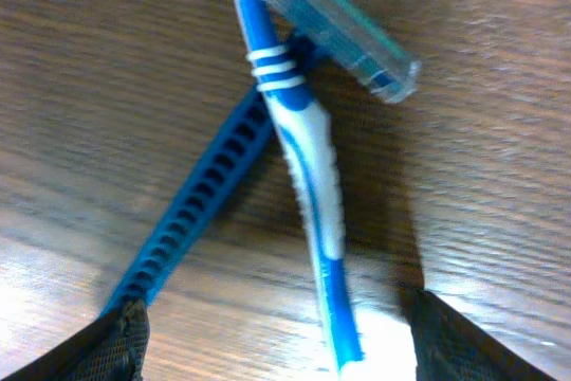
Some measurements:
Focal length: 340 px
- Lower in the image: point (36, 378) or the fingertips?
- point (36, 378)
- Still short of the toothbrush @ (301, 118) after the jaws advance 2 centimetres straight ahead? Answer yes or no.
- no
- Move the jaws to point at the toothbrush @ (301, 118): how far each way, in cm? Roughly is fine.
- 1 centimetre right; 5 centimetres up
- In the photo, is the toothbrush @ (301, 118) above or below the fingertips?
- above
